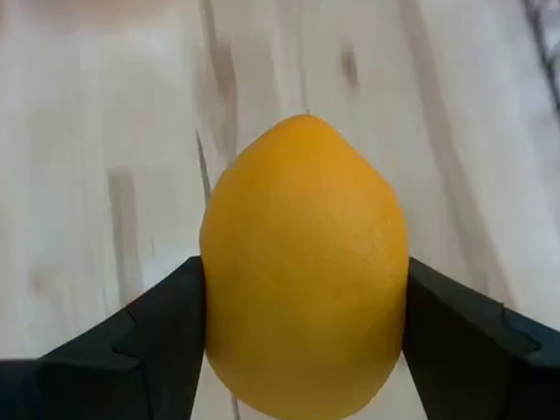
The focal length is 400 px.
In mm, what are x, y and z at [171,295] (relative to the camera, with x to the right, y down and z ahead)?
(-22, 17, 80)

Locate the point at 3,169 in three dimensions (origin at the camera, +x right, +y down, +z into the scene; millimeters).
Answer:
(-129, -19, 182)

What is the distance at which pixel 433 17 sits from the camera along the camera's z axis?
22.7 centimetres

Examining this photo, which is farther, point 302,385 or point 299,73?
point 299,73

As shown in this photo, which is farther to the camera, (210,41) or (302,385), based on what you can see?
(210,41)

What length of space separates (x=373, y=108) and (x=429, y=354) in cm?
15.1

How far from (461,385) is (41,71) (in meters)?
0.218

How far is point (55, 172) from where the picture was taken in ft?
0.608

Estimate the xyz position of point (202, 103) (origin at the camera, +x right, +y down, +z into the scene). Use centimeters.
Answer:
(-3.9, -5.3, 20.1)

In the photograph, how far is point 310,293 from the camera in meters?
0.083

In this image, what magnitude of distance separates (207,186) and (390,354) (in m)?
0.126

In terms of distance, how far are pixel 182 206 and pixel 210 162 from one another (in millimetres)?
25

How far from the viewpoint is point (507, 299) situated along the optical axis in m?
0.199

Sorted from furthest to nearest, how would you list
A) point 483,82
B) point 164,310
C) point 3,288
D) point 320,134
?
point 483,82 > point 3,288 > point 320,134 > point 164,310

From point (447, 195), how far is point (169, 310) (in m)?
0.172

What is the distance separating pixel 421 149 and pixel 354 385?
0.151 metres

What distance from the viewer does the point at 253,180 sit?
90mm

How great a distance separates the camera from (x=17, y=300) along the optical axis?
172 mm

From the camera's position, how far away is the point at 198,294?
8.5 cm

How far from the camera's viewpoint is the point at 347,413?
0.306ft

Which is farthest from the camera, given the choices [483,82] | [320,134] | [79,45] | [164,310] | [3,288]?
[483,82]

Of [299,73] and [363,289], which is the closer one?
[363,289]

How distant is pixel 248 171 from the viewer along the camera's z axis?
93 millimetres
